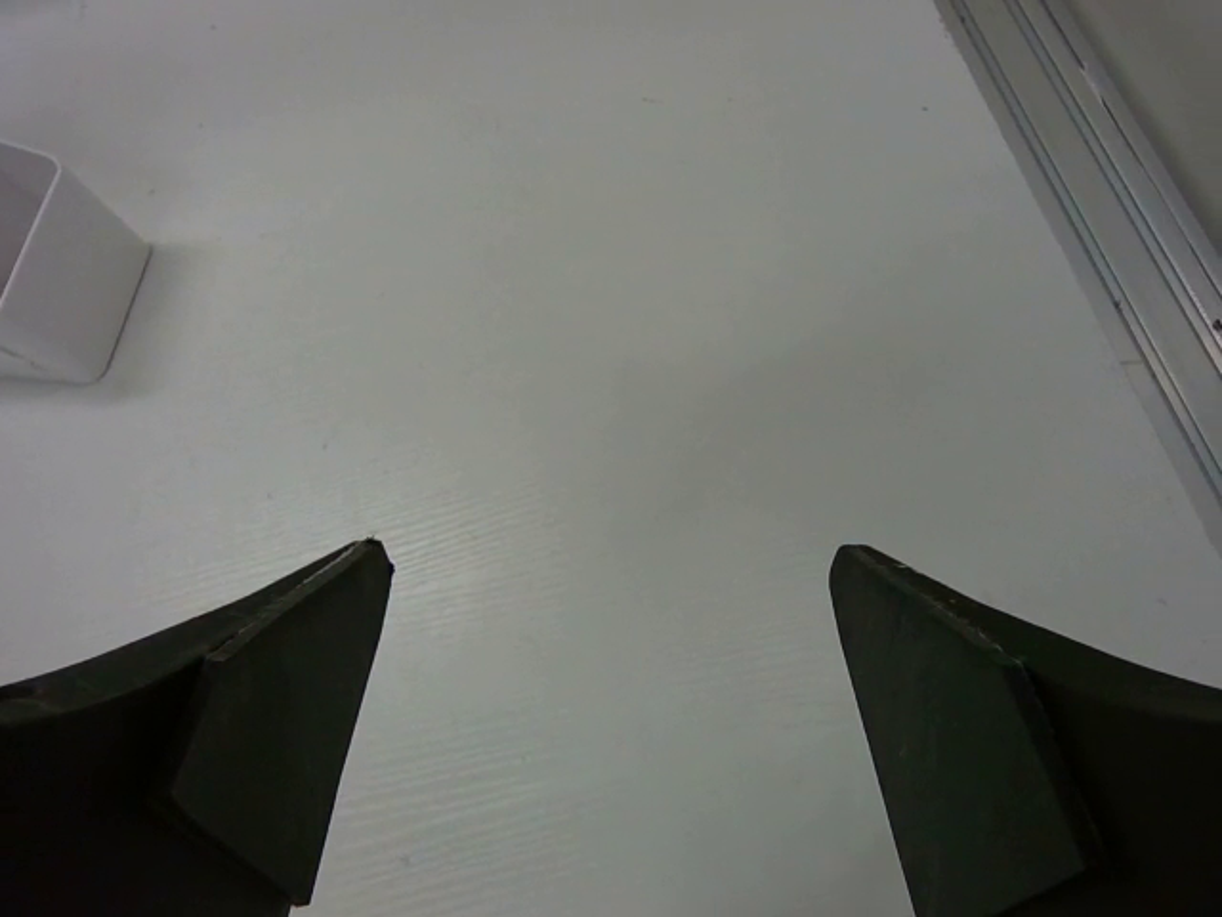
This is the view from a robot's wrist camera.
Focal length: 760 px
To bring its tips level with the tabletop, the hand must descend 8 inches.
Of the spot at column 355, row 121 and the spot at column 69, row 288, the spot at column 355, row 121 is lower.
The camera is 13 inches above the tabletop.
